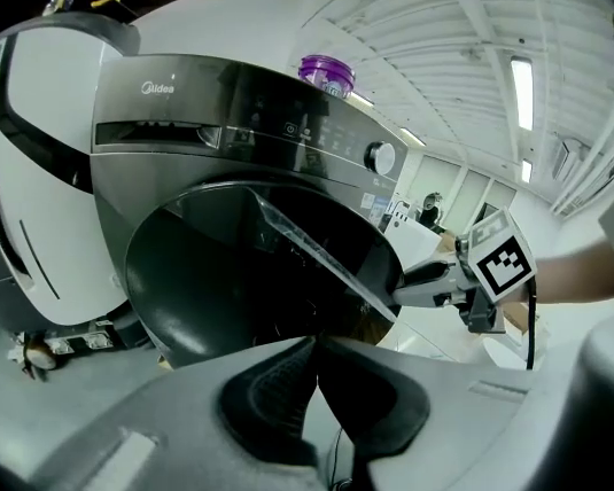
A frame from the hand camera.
Q1. How far does the camera sit from point [357, 209]? Round it. Say it as you would aloud.
A1. thirty-six centimetres

Q2. Which has the larger depth value, point [418, 160] or point [397, 230]?
A2. point [418, 160]

Q3. how far away is point [464, 178] from the camera in this shot
Round it. Say it as you would aloud.
A3. three hundred ninety-eight centimetres

Q4. Any idea how far point [464, 178] is from point [418, 160]? Round it. Say it as you would aloud.
A4. one hundred sixty-four centimetres

Q5. How much distance lies between point [442, 163] and point [457, 209], point to point? Round it. Say it as you would aloud.
A5. one hundred fifty-six centimetres

Q6. Which sits further from the lens, point [387, 168] or point [457, 209]?
A6. point [457, 209]

Q7. Camera-to-point [442, 163] range? Round it. Say it as you would aloud.
A7. four hundred forty-one centimetres

Q8. From point [387, 168], how far is point [397, 230]? Round it. Say it as you would aloud.
A8. two hundred seventy-four centimetres

